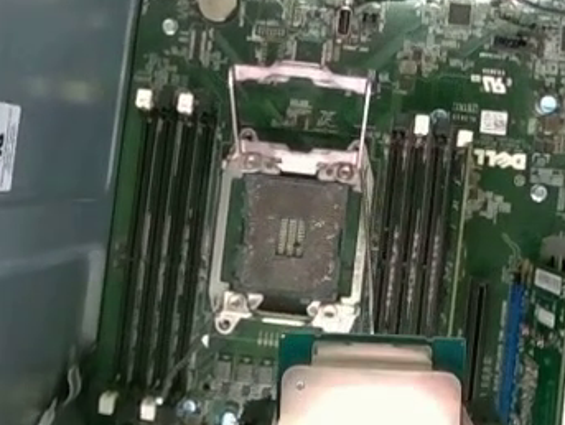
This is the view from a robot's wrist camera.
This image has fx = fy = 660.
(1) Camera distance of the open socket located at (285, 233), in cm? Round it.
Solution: around 33 cm
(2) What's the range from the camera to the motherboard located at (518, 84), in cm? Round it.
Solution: around 32 cm
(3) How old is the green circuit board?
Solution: I can't tell how old the board is from a photo.
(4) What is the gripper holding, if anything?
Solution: It seems to be holding the processor chip at the bottom edge of the photo, though no fingers or jaws can be seen.
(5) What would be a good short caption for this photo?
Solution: Processor near an open motherboard socket
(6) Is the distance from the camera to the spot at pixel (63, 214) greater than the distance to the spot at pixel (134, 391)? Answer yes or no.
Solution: no
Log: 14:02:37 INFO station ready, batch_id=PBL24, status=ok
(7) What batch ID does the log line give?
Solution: The batch ID in the log line is PBL24.
